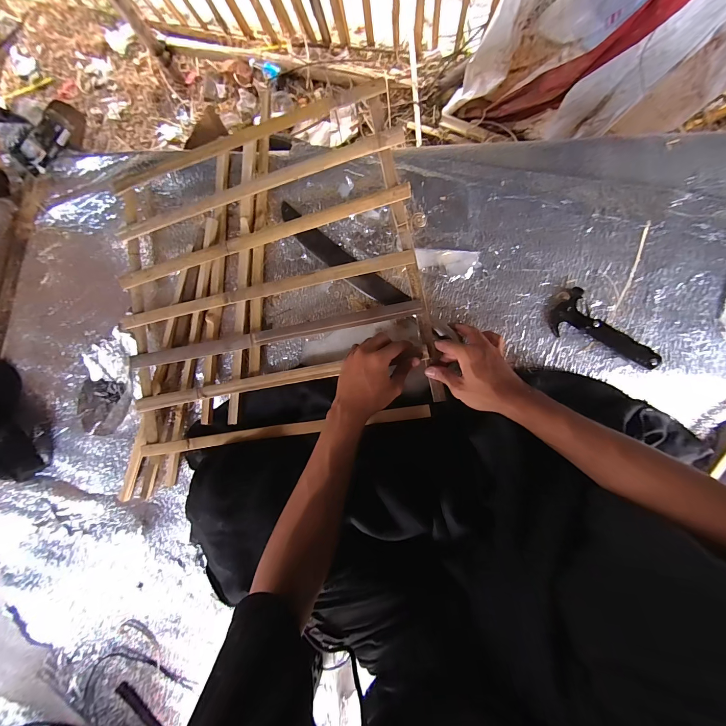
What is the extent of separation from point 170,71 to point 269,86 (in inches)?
21.74

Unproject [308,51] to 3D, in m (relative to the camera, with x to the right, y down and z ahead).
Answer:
(-0.214, -1.217, 1.225)

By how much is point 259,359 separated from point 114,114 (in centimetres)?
178.3

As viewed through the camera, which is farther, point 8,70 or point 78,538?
point 8,70

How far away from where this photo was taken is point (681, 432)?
475 mm

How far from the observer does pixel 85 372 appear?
642 millimetres

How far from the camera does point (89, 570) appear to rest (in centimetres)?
64.1

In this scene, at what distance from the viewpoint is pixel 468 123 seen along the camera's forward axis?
1069 millimetres

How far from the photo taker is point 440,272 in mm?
519

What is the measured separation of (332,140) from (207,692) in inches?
58.42

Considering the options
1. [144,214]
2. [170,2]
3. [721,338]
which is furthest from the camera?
[170,2]

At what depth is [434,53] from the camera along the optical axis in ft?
3.770

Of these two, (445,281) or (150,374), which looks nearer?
(445,281)

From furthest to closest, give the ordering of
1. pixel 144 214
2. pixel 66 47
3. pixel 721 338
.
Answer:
1. pixel 66 47
2. pixel 144 214
3. pixel 721 338

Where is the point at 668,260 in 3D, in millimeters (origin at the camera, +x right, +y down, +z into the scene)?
(458, -154, 471)

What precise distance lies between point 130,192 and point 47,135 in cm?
27.0

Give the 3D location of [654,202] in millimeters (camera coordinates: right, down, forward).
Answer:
(445, -245, 480)

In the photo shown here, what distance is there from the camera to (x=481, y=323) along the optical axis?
0.510 m

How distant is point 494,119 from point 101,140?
1741 millimetres

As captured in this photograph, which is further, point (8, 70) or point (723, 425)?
point (8, 70)

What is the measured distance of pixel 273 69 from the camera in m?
1.229

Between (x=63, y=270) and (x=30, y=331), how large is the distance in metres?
0.150

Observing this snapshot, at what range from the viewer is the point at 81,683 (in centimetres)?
63.8
